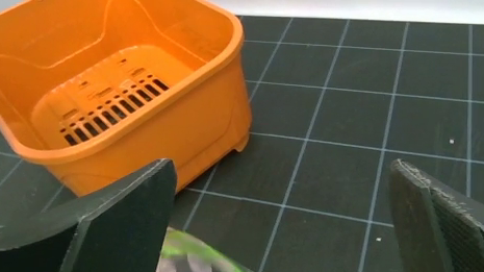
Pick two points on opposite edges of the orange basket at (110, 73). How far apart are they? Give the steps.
True span: about 26.4 cm
Edges: (11, 145), (236, 18)
Span in the image = sqrt((236 - 11)^2 + (145 - 18)^2) = 258 px
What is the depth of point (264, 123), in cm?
59.4
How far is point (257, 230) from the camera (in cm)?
47.4
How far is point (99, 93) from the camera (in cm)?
66.2
